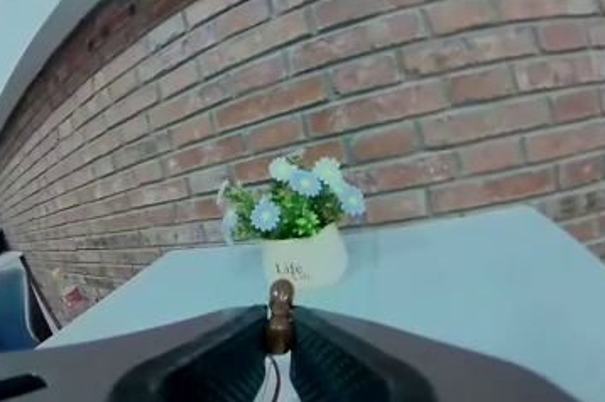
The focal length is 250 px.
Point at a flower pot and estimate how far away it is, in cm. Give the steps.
Location: (301, 254)
Edge pixels: (264, 270), (346, 251)
Size in the image = √((346 − 264)² + (270 − 251)²) = 84 px
True size ≈ 11.9 cm
Depth = focal length × true size ÷ size in the image = 250 × 11.9 ÷ 84 = 35.4 cm
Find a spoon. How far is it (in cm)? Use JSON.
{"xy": [279, 308], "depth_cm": 10.6}
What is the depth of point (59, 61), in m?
0.65
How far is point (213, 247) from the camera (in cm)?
59.8
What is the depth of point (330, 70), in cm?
40.2
